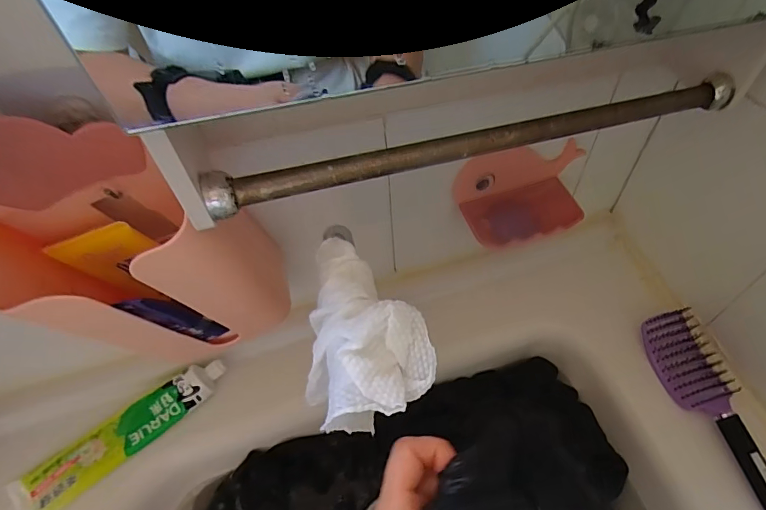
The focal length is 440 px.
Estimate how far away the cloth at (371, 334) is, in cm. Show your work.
Edges: (348, 242), (348, 433)
Real size ≈ 11.8 cm
Apparent size = 433 − 242 = 191 px
Distance = focal length × real size / apparent size = 440 × 11.8 / 191 = 27.2 cm
